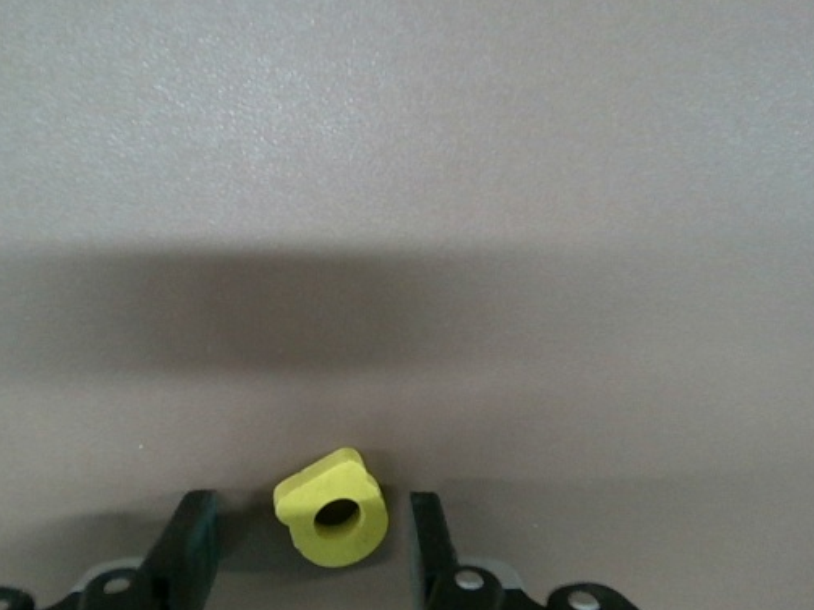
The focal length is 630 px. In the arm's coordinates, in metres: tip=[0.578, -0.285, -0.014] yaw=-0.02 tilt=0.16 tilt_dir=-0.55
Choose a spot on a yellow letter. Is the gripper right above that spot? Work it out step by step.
Yellow letter: pixel (332, 513)
Spot straight below the gripper: (311, 525)
Offset right in the picture ≈ 0.005 m
Offset up in the picture ≈ 0.007 m
Picture right, in the arm's axes = (cos(yaw), sin(yaw)) = (cos(-0.02), sin(-0.02)) = (1.000, -0.020)
Picture up, in the arm's axes = (-sin(yaw), cos(yaw)) = (0.020, 1.000)
Move = offset right · picture right + offset up · picture up = 0.005 · (1.000, -0.020) + 0.007 · (0.020, 1.000) = (0.005, 0.007) m
Target = tip + move = (0.578, -0.285) + (0.005, 0.007) = (0.583, -0.278) m
Length of the move = √(0.005² + 0.007²) = 0.009 m
Lined up (within 0.02 m)? 0.009 < 0.02, so yes
